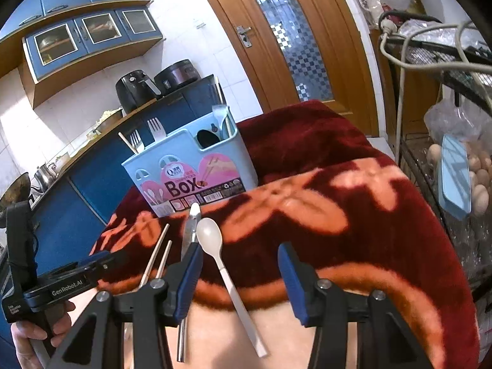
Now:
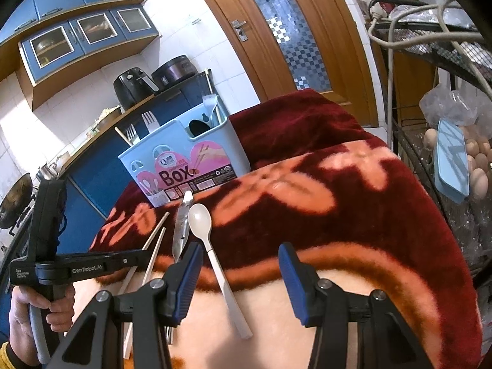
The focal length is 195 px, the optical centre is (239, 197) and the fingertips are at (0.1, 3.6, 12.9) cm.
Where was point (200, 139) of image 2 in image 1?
[210, 151]
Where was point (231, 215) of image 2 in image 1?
[242, 231]
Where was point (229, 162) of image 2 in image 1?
[238, 175]
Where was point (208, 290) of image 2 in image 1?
[221, 309]
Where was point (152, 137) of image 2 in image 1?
[159, 146]
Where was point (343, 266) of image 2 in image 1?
[357, 286]
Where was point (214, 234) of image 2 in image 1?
[225, 250]
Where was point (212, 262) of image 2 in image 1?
[224, 280]
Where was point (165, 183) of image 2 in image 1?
[170, 193]
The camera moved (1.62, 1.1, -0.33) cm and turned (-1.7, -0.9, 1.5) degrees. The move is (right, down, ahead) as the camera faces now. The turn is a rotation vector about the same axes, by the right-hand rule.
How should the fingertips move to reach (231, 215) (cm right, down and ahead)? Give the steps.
In image 1: (242, 231)
Lens distortion: small
Without the rotation = (242, 231) rotated by (1.7, 0.9, -1.5) degrees = (246, 225)
Parallax in x = 246 - 231 = 15 px
Pixels from centre = 246 - 239 = 7 px
Depth = (focal length · move right - pixels from centre · move ahead) / parallax = (195 · 1.62 - 7 · (-0.33)) / 15 = (315.9 - (-2.31)) / 15 = 318.21 / 15 = 21.2 cm
Right of the camera = (x - centre x) · depth / focal length = (231 - 239) · 21.2 / 195 = -0.9 cm
Down from the camera = (y - centre y) · depth / focal length = (215 - 197) · 21.2 / 195 = 2.0 cm
Offset = (right, down, depth) - fingertips = (-0.9, 2.0, 21.2) - (0.1, 3.6, 12.9) = (-1.0, -1.6, 8.3) cm
Would closing now pinch that exact spot? no
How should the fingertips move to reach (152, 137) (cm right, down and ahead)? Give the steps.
In image 1: (159, 146)
Lens distortion: too large to triangulate
Estimated depth ≈ 24.2 cm
Right of the camera ≈ -12.0 cm
Down from the camera ≈ -8.4 cm
Offset = (right, down, depth) - fingertips = (-12.0, -8.4, 24.2) - (0.1, 3.6, 12.9) = (-12.1, -12.0, 11.3) cm
Would closing now pinch that exact spot? no
